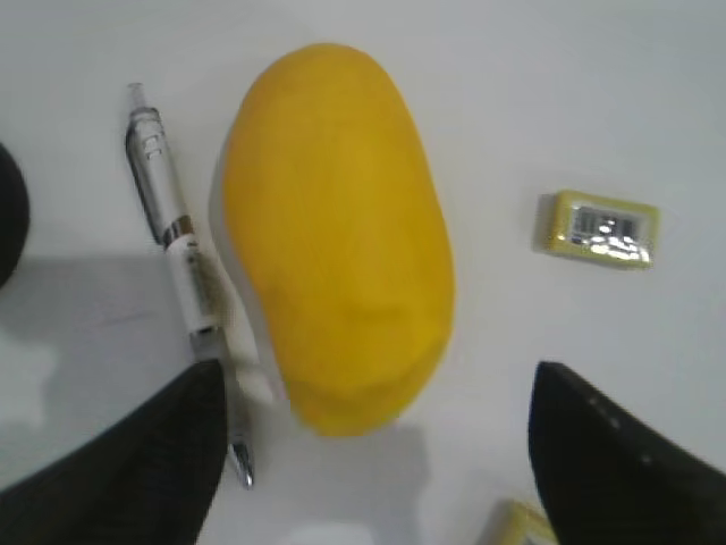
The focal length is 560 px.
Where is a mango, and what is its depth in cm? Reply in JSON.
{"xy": [335, 226], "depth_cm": 15.3}
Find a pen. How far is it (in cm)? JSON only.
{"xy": [186, 274], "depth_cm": 19.2}
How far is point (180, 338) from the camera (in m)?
0.201
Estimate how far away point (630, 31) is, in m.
0.201
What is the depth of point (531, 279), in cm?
19.6
